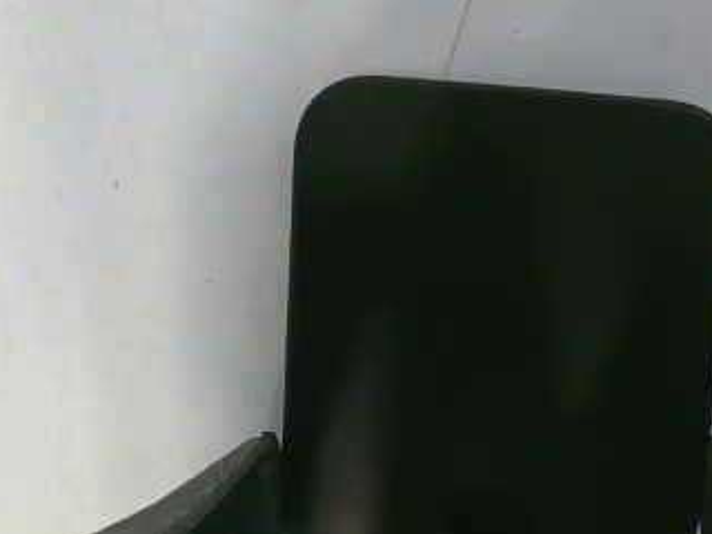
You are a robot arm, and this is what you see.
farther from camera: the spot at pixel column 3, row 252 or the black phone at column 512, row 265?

The spot at pixel column 3, row 252.

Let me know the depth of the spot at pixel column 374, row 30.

14.8 cm.

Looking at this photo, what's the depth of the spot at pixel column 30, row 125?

15.9 cm.

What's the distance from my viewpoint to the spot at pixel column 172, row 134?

15.5 cm.

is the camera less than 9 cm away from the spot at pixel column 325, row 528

No.

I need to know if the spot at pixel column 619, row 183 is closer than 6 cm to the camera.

No.

